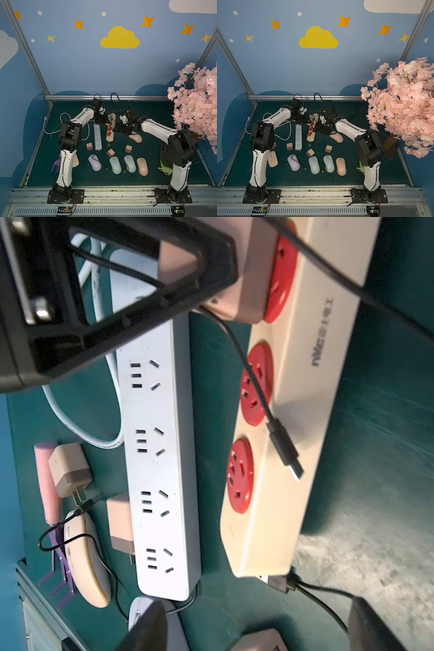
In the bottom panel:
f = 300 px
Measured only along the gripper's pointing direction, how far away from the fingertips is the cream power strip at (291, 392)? 61 mm
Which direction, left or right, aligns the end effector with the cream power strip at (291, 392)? right
